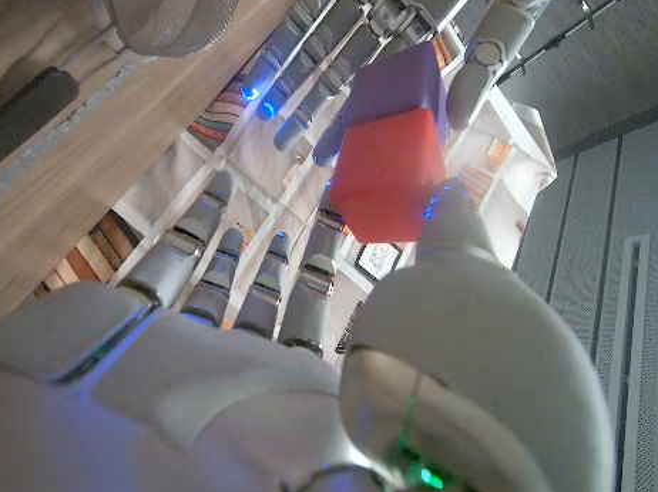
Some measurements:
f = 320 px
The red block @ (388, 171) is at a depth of 12.6 centimeters.
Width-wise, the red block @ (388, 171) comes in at 4.5 centimeters.
